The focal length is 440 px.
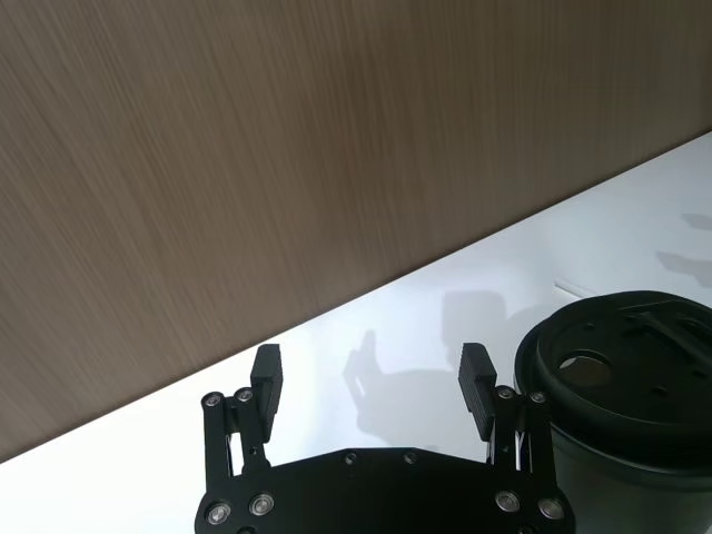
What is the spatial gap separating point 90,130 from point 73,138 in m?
0.011

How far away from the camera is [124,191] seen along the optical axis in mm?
306

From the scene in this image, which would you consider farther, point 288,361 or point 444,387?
point 288,361

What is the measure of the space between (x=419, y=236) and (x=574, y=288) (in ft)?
0.494

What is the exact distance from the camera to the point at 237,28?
299 mm

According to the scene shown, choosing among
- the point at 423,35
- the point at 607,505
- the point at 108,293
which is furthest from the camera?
the point at 423,35

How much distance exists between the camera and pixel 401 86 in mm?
372

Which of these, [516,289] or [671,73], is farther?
[671,73]

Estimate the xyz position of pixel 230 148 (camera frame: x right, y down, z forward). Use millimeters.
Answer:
(-93, -91, 328)

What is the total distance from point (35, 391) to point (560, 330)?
367 millimetres

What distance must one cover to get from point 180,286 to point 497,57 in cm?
34.9

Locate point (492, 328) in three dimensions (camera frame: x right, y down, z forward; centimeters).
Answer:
(11.0, 4.8, 35.1)

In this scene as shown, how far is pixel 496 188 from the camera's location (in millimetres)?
467

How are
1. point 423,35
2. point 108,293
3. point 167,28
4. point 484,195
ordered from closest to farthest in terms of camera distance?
1. point 167,28
2. point 108,293
3. point 423,35
4. point 484,195

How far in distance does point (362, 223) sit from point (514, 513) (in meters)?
0.321

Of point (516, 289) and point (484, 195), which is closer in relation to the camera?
point (516, 289)

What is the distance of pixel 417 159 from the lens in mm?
408

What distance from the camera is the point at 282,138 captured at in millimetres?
344

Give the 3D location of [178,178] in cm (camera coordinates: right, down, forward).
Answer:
(-12.9, -6.6, 32.0)

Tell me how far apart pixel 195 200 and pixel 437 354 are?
21.9 centimetres

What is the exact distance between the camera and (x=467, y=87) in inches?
15.82

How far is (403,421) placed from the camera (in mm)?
292

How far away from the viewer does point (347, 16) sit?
1.082 feet
